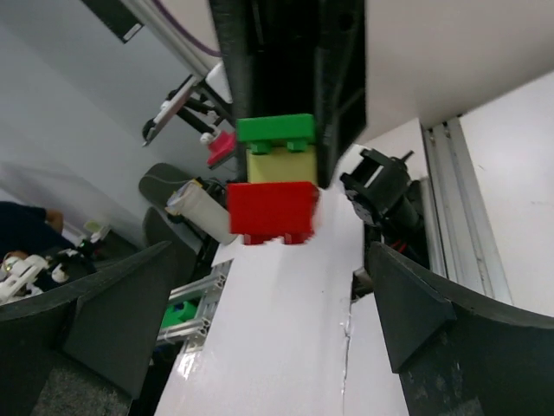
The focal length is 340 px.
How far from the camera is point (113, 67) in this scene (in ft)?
7.536

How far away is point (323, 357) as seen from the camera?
1.636ft

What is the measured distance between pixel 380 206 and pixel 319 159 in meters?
0.324

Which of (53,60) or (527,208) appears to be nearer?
(527,208)

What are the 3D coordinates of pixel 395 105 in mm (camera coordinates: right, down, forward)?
(234, -212, 715)

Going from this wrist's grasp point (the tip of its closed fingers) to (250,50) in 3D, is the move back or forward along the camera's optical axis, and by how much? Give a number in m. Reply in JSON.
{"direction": "forward", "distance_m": 0.024}

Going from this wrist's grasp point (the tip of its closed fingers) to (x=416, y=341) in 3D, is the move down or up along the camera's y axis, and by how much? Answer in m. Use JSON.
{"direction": "down", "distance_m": 0.020}

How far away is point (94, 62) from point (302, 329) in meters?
2.478

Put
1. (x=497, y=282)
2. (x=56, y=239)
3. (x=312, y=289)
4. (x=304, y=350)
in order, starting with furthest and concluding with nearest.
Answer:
(x=56, y=239) → (x=312, y=289) → (x=304, y=350) → (x=497, y=282)

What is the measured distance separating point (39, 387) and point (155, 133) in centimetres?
93.4

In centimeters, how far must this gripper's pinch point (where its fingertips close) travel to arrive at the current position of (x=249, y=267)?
66.0

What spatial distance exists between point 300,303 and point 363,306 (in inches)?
5.28

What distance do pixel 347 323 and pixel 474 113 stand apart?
1.466 feet

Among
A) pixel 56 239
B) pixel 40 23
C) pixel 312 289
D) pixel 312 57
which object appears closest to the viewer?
pixel 312 57

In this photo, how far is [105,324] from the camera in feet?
0.300

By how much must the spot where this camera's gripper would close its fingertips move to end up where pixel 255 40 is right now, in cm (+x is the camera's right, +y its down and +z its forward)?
(-1.0, -10.7, 3.2)

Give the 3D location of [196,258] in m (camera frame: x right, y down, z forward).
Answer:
(-0.561, 0.337, 2.153)

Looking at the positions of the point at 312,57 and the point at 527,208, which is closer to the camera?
the point at 312,57

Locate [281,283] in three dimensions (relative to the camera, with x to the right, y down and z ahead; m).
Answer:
(-0.006, 0.155, 0.675)

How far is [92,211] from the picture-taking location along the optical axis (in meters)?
2.771

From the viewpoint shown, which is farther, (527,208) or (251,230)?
(527,208)

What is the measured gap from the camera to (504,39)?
1.938ft

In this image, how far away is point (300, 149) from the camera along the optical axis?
14.5 centimetres

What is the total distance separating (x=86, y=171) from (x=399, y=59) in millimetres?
2640

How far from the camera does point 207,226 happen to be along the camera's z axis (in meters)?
0.899

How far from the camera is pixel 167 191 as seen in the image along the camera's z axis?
2.847m

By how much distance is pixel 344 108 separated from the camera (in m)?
0.178
